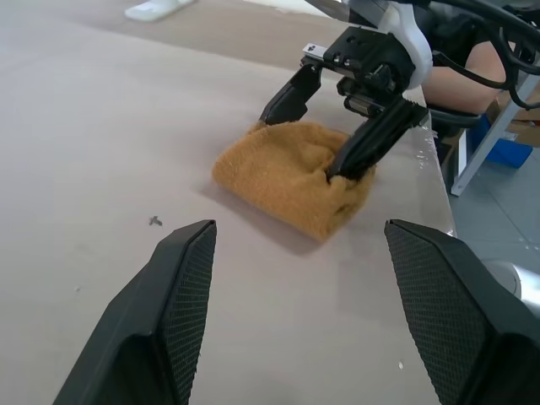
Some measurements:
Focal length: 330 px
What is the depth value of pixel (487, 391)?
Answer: 0.062 meters.
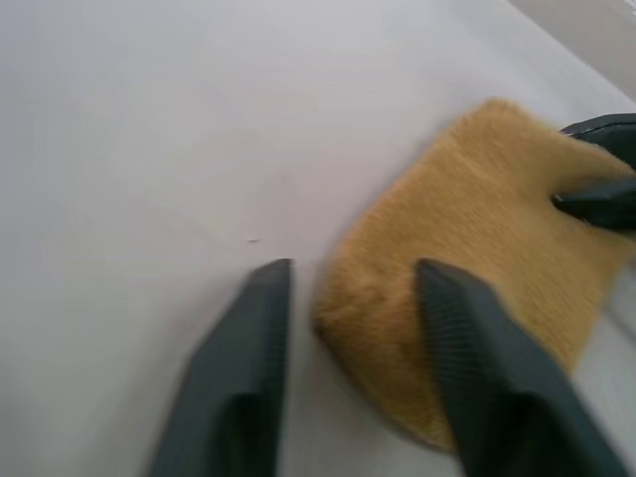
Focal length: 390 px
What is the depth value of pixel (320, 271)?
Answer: 0.104 meters.
